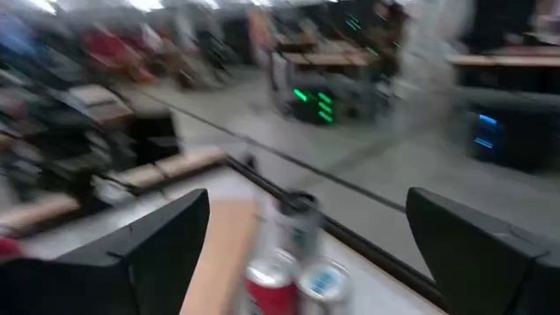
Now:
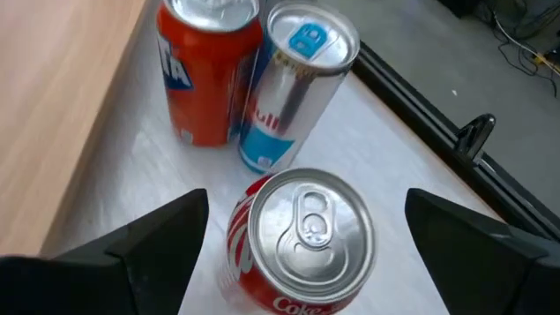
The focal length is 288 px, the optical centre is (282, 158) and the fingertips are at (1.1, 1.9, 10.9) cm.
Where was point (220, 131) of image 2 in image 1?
out of view
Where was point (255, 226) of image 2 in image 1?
out of view
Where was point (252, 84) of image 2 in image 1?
[299, 311]
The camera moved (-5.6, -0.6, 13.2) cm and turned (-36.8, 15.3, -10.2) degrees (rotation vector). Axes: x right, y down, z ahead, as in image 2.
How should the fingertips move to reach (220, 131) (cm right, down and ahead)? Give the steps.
Match in image 1: out of view, so can't triangulate
Estimated depth ≈ 23.4 cm
Right of the camera = (x - centre x) · depth / focal length = (220 - 282) · 23.4 / 288 = -5.0 cm
Down from the camera = (y - centre y) · depth / focal length = (131 - 158) · 23.4 / 288 = -2.2 cm
From the fingertips = (right, down, depth) - fingertips = (-5.0, -2.2, 23.4) - (1.1, 1.9, 10.9) = (-6.1, -4.1, 12.5) cm
If I closed now, would that point be between the fingertips? no
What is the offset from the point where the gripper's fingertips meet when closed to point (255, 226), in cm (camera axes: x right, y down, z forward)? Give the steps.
Match in image 1: out of view, so can't triangulate
Estimated depth ≈ 11.3 cm
Right of the camera = (x - centre x) · depth / focal length = (255 - 282) · 11.3 / 288 = -1.1 cm
Down from the camera = (y - centre y) · depth / focal length = (226 - 158) · 11.3 / 288 = 2.7 cm
From the fingertips = (right, down, depth) - fingertips = (-1.1, 2.7, 11.3) - (1.1, 1.9, 10.9) = (-2.2, 0.8, 0.4) cm
If I closed now, would that point be between the fingertips? maybe
